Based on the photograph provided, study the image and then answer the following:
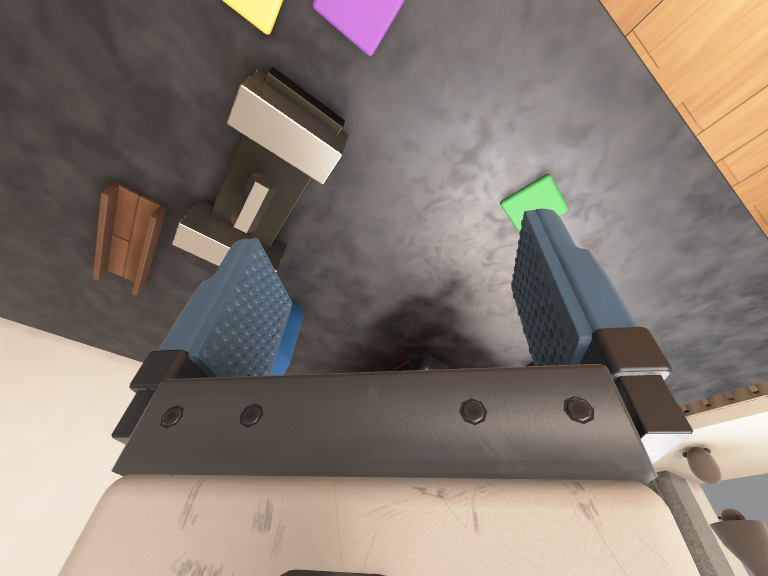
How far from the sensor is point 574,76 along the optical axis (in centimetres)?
30.1

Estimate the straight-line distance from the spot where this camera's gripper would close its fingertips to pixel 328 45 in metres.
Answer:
0.267

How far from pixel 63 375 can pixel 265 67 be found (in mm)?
757

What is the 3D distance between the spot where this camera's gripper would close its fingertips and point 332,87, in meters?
0.266

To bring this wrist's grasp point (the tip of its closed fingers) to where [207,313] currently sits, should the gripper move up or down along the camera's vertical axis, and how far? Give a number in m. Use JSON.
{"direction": "down", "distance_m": 0.017}

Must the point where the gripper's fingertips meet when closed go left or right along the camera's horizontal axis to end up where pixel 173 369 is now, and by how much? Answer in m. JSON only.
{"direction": "left", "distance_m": 0.057}

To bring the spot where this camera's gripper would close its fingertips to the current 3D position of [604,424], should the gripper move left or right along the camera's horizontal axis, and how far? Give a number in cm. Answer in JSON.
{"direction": "right", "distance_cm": 3.4}

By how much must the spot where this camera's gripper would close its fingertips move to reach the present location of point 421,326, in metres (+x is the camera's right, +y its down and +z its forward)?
(0.063, 0.077, 0.447)

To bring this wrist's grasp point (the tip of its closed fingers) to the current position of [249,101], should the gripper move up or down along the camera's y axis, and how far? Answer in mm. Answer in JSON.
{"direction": "up", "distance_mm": 151}

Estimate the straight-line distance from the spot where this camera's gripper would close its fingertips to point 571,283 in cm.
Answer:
6.5

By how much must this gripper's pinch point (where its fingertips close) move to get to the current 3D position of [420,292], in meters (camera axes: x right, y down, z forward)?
(0.054, 0.017, 0.385)

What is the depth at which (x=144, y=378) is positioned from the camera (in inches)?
3.29

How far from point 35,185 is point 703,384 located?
1153mm

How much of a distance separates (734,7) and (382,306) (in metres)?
1.145

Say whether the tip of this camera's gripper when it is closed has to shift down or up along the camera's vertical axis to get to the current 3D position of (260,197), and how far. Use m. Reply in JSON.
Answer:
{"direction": "up", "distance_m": 0.083}

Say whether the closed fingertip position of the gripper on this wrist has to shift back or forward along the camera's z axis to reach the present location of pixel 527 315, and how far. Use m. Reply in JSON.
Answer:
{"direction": "back", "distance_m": 0.018}

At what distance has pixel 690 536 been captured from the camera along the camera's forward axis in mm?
1202

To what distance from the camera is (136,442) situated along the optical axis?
0.217 feet

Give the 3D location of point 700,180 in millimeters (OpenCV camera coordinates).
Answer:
(348, -118, 364)

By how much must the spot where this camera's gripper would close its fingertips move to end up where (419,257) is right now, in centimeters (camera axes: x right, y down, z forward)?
(4.7, -3.3, 33.4)
